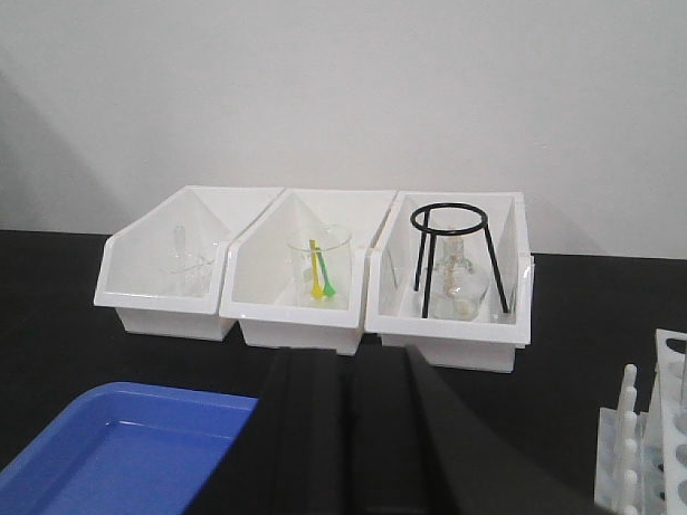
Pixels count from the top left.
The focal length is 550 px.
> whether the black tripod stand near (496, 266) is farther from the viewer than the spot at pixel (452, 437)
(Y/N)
Y.
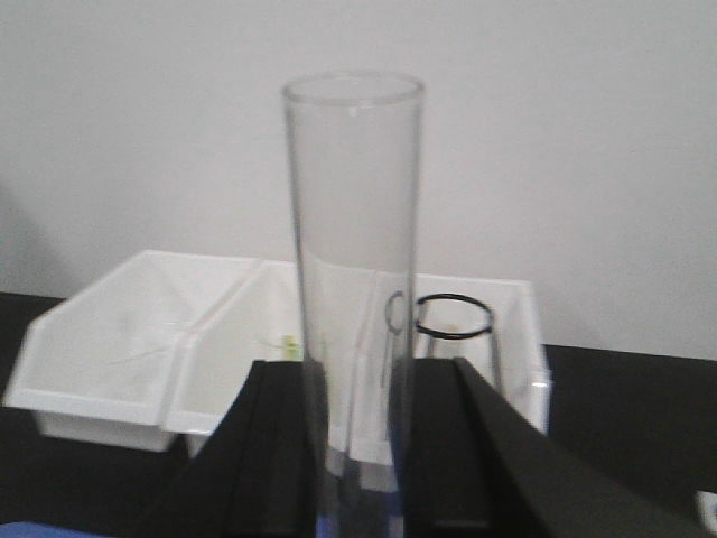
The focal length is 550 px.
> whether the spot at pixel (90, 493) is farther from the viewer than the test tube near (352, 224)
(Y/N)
Y.
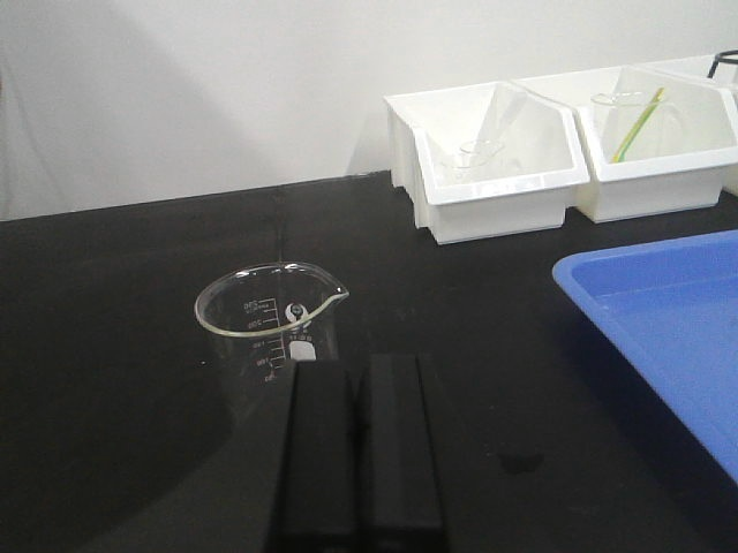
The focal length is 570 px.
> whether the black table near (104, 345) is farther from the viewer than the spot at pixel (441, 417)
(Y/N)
Y.
